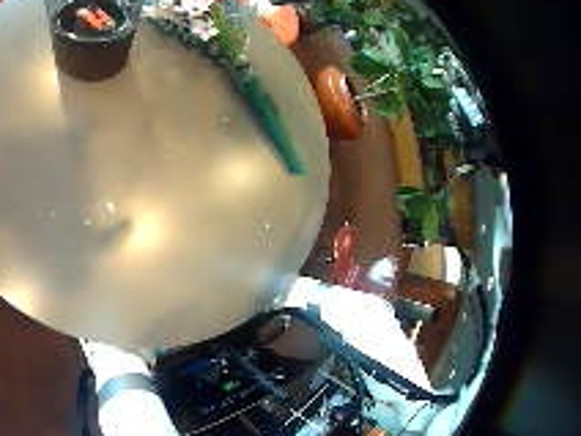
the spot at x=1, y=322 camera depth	19 centimetres.
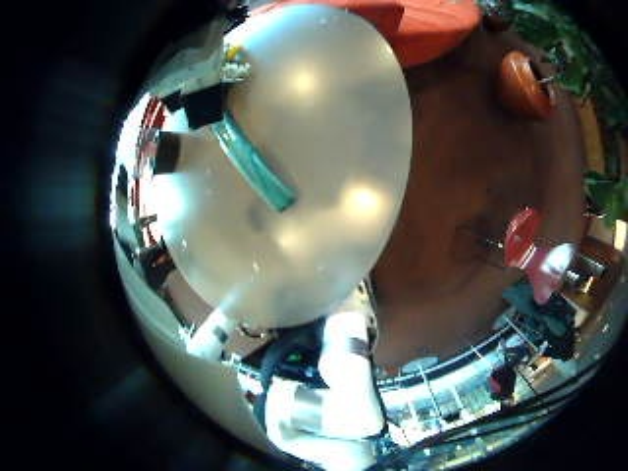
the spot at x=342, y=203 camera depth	23 centimetres.
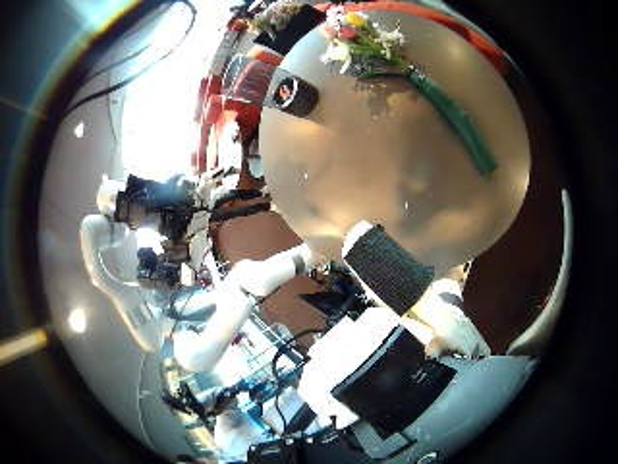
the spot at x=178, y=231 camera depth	18 centimetres.
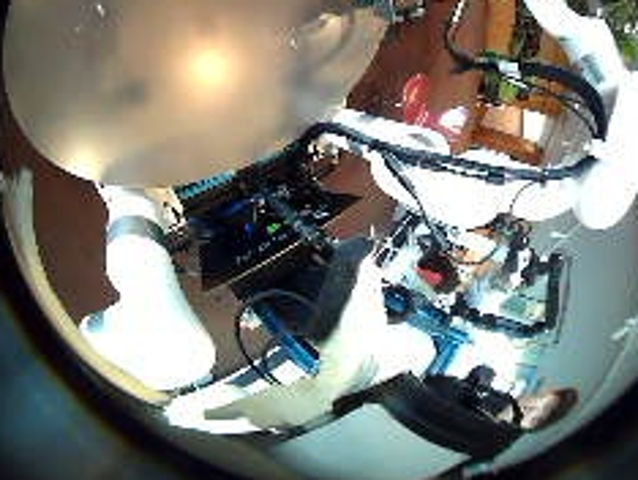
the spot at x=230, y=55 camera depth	20 centimetres.
